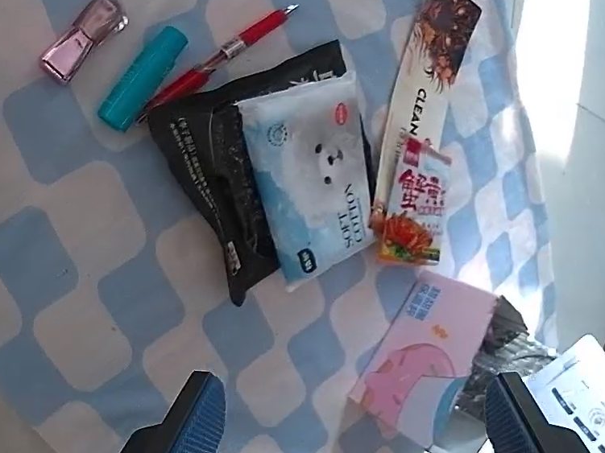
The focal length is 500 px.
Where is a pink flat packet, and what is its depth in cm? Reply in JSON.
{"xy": [424, 363], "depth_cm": 42.2}
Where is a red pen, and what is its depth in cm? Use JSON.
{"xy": [228, 57], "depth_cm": 29.7}
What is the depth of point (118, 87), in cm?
25.5
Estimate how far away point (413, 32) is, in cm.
39.9
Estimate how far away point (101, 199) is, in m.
0.274
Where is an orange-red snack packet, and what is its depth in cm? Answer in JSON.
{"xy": [412, 214], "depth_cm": 41.9}
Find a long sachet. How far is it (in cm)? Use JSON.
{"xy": [420, 109], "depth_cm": 42.5}
